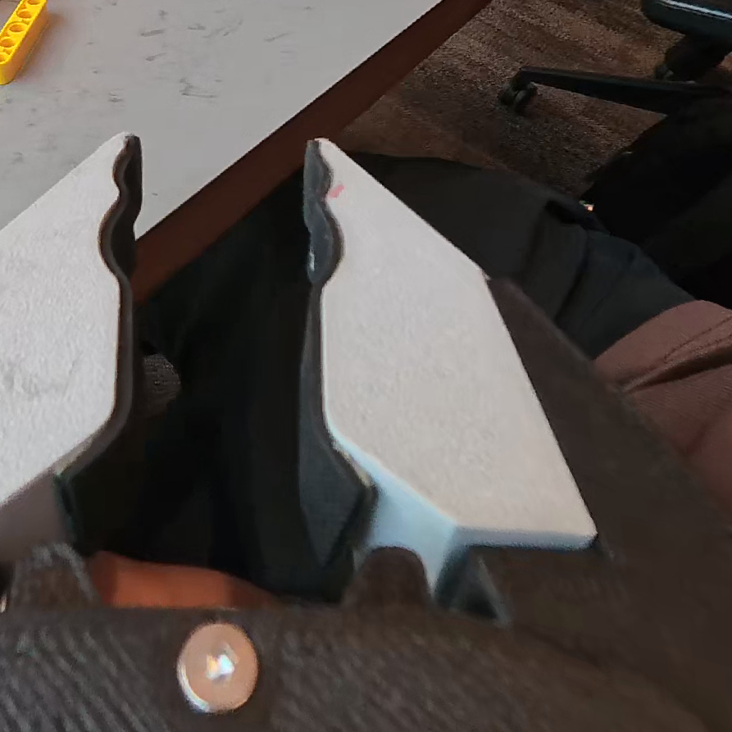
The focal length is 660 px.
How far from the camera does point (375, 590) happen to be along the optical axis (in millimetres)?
66

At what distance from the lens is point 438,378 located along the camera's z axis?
0.09 metres

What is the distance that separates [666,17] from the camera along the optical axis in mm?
292

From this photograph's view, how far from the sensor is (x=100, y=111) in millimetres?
173

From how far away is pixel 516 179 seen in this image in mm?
328

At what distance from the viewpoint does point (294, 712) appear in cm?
5.5

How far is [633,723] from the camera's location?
60 millimetres

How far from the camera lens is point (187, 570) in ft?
0.43
